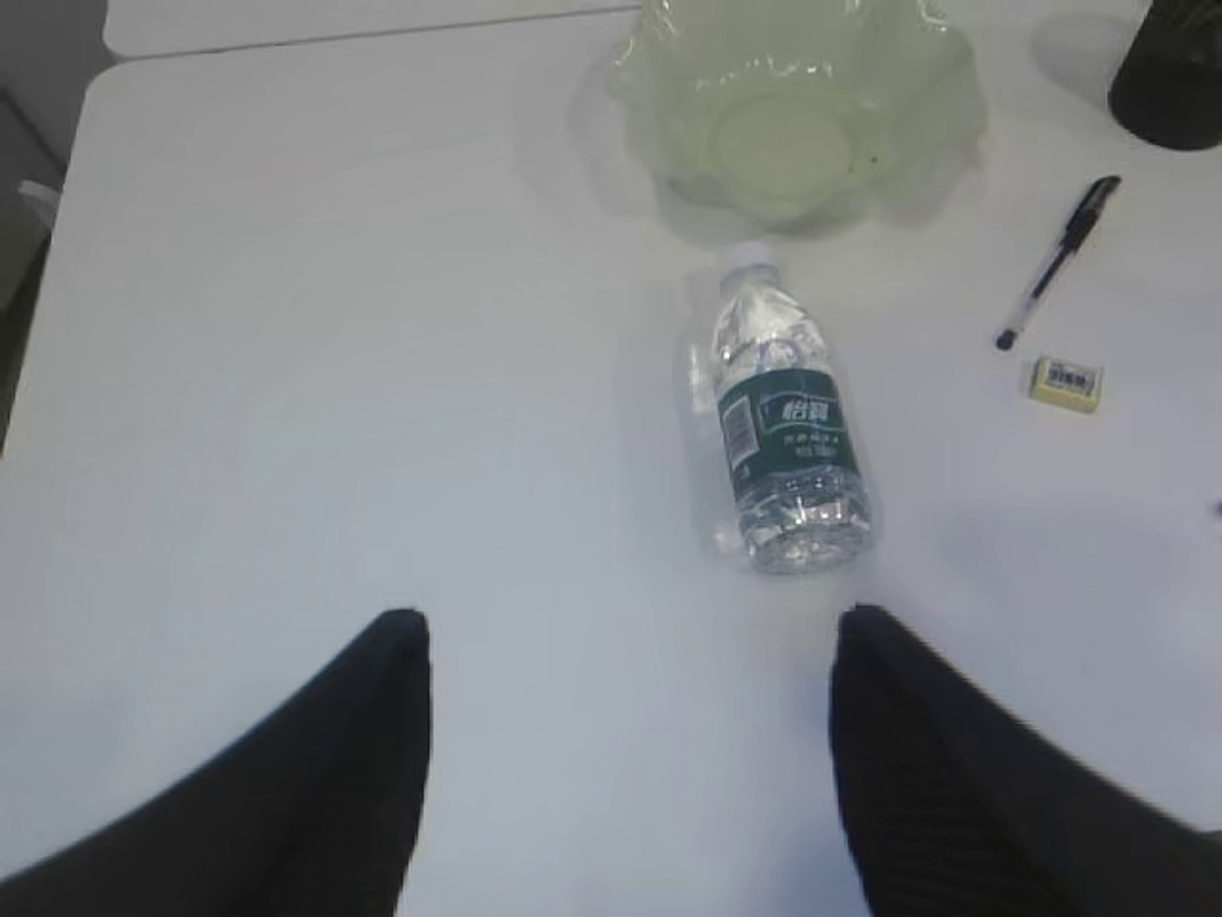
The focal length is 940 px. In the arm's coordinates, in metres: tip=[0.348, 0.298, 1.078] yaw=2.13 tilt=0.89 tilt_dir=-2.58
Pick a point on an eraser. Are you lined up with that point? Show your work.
Eraser: pixel (1068, 379)
Spot straight below the gripper: (622, 881)
Gap right in the picture: about 0.232 m
Gap up in the picture: about 0.239 m
Picture right, in the arm's axes = (cos(yaw), sin(yaw)) = (cos(2.13), sin(2.13)) = (-0.531, 0.848)
Picture up, in the arm's axes = (-sin(yaw), cos(yaw)) = (-0.848, -0.531)
Move = gap right * picture right + gap up * picture up = 0.232 * (-0.531, 0.848) + 0.239 * (-0.848, -0.531) = (-0.326, 0.070) m
Goal = tip + move = (0.348, 0.298) + (-0.326, 0.070) = (0.022, 0.368) m
Length of the move = sqrt((-0.326)^2 + 0.070^2) = 0.333 m
Lined up (within 0.02 m)? 0.333 >= 0.02, so no
